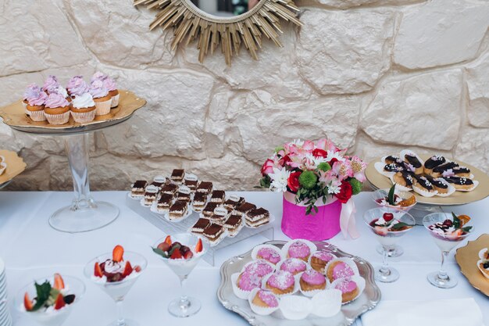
[INFO] closer: the glass serving tray at (x=192, y=221) or the green leaf at (x=41, y=295): the green leaf
[INFO] nearest pick (the cupcake at (x=101, y=97), the dessert glass at (x=183, y=274)): the dessert glass
[INFO] length estimate for the cupcake at (x=101, y=97): 0.07m
